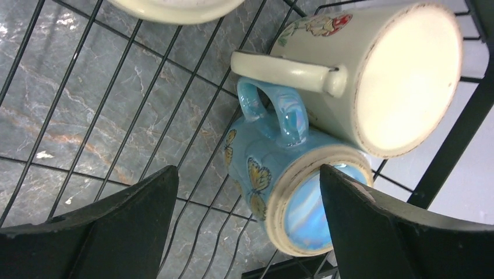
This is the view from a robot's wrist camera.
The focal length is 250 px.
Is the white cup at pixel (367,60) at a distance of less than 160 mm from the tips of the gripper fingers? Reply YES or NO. YES.
